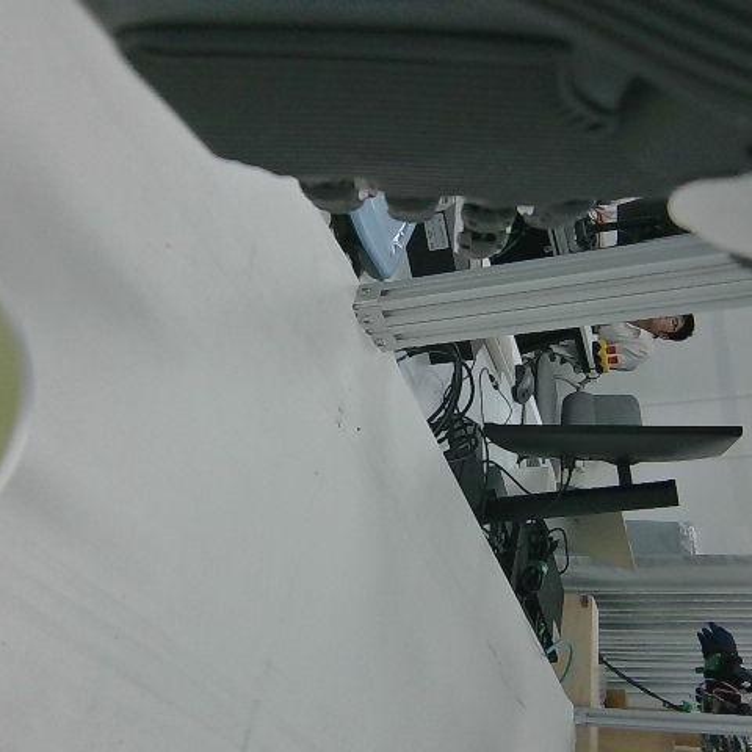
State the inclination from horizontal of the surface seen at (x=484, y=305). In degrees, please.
89
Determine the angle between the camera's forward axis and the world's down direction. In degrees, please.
67
